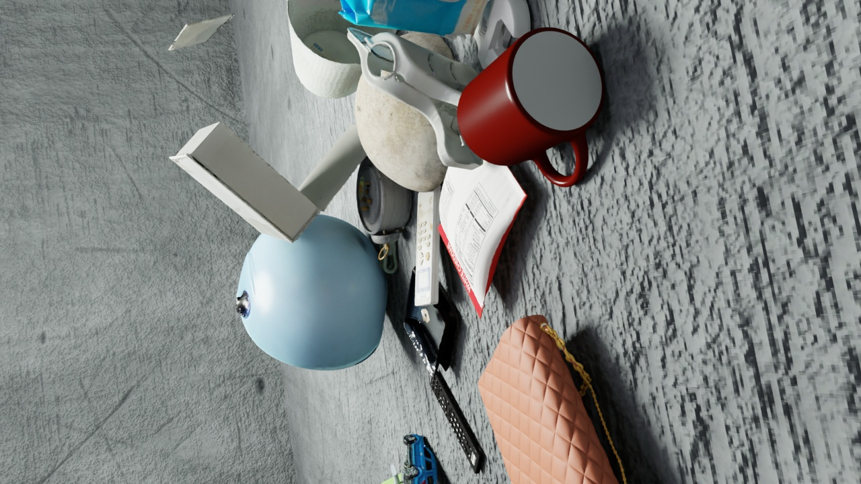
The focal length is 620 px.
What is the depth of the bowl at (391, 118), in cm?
67.8
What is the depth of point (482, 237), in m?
0.558
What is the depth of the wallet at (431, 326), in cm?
74.2
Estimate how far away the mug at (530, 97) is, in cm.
43.5
